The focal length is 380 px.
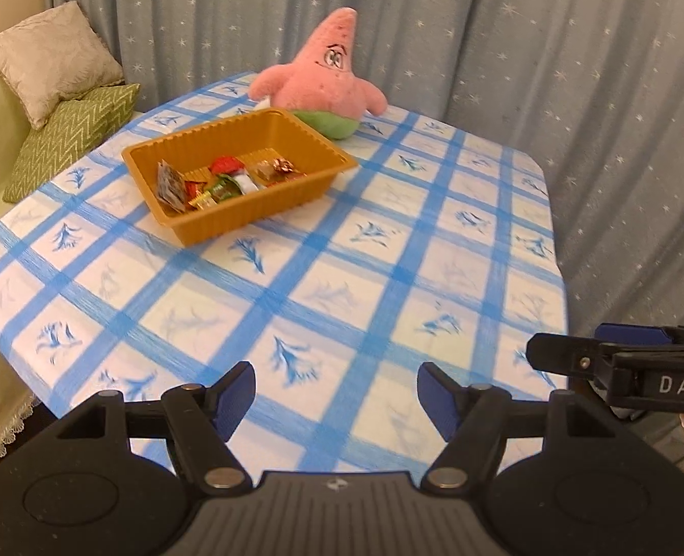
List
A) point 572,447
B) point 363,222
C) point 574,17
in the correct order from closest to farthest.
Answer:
point 572,447 < point 363,222 < point 574,17

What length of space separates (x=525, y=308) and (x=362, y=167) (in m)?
0.345

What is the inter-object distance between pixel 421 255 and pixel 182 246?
11.98 inches

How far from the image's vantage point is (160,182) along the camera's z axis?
1.510 feet

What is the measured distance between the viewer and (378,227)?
0.517m

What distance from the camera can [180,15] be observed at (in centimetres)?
88.0

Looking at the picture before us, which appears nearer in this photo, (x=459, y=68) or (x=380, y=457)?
(x=380, y=457)

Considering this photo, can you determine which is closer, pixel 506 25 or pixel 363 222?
pixel 363 222

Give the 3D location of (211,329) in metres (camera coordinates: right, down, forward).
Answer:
(-0.130, 0.052, 0.364)

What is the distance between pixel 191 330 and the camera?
359 millimetres

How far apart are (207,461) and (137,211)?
19.57 inches

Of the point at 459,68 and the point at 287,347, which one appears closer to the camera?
the point at 287,347

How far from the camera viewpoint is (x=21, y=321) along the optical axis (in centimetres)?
31.6

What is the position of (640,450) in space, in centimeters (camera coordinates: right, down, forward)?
(6.3, 3.6, 5.5)

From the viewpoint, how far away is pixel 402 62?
2.574 ft

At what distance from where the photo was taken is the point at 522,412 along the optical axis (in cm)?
8.5

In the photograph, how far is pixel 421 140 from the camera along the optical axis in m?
0.742

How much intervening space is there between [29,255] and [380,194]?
1.705 ft

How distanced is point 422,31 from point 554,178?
491mm

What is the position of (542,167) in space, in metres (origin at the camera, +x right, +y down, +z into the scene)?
(0.509, -0.279, 0.839)

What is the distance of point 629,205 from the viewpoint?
81.1 centimetres

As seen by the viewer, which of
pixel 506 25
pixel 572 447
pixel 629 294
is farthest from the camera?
pixel 629 294

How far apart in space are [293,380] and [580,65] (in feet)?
2.870
